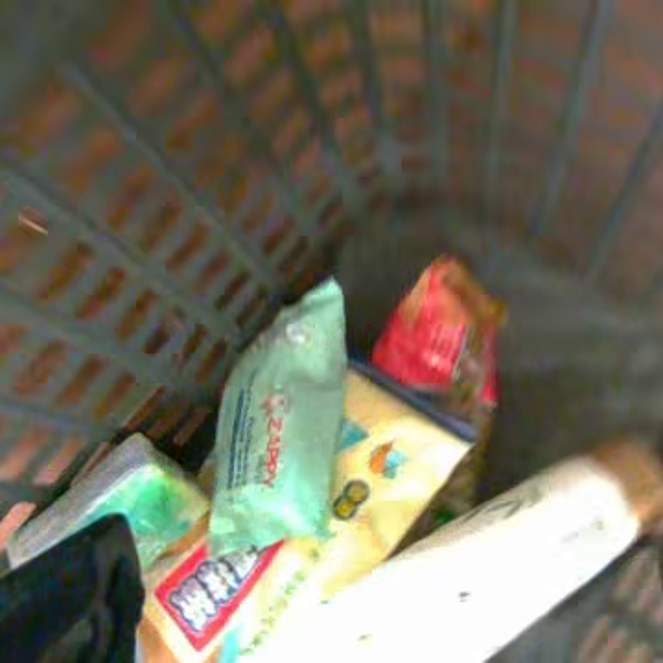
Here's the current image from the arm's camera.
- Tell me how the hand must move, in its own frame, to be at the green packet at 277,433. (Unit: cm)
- Left: 5.9 cm; down: 9.4 cm; forward: 16.1 cm
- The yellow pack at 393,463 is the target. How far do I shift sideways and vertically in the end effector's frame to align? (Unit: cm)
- Left: 0.5 cm; down: 11.5 cm
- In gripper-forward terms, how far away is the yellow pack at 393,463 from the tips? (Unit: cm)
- Approximately 16.6 cm
